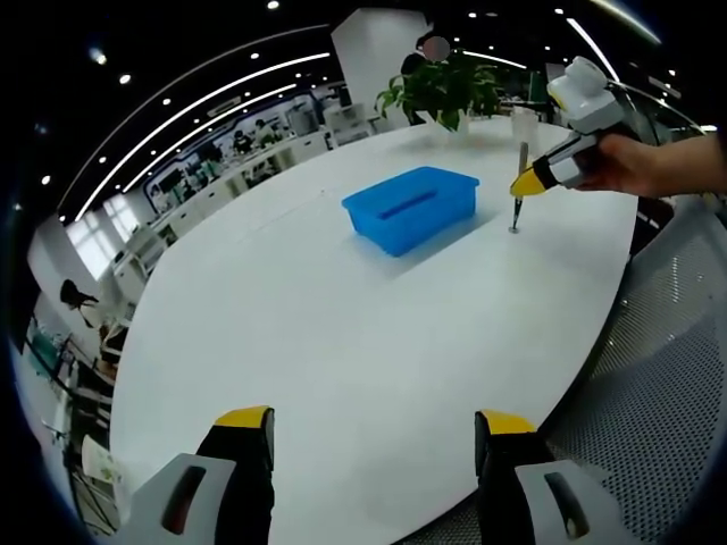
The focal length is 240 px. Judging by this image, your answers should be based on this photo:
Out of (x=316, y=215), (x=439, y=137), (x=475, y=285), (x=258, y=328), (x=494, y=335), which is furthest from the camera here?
(x=439, y=137)

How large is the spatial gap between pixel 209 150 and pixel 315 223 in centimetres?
570.3

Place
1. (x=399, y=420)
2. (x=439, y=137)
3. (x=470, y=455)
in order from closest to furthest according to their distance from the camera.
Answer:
(x=470, y=455) → (x=399, y=420) → (x=439, y=137)

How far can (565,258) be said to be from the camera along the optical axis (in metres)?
0.224

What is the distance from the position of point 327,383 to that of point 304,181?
66.3cm

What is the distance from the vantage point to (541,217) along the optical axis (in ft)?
0.942

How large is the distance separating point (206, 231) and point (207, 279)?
40.8cm

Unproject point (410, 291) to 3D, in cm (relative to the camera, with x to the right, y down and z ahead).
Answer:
(3.5, -0.3, 24.8)

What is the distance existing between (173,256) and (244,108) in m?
5.499

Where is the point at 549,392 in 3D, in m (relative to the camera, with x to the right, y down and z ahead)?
(0.134, 0.077, 0.140)

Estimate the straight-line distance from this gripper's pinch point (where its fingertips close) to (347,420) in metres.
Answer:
0.074

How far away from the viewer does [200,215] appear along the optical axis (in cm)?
193.1

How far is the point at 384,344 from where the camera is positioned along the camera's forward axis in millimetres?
212

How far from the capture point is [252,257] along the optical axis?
1.306 feet

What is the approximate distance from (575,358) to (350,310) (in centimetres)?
22.6

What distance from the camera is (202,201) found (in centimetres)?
188.3

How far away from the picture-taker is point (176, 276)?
0.477 meters

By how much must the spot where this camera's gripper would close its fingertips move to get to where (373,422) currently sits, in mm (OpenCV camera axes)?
(-7, 40, 49)

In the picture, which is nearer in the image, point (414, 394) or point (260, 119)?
point (414, 394)

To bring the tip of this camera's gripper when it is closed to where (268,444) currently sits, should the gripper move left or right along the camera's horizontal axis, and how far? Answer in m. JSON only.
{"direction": "left", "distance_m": 0.050}

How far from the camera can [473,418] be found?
0.485 ft

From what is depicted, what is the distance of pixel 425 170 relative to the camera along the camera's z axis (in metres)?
0.364

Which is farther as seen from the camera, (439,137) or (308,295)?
(439,137)

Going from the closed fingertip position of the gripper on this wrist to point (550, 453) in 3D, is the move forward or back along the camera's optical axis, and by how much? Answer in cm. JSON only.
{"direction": "back", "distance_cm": 6.1}

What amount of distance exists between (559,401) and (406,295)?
179 mm

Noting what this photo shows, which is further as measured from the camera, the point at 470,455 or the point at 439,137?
the point at 439,137

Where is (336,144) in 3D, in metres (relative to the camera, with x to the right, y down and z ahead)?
(-0.461, -1.703, 2.329)
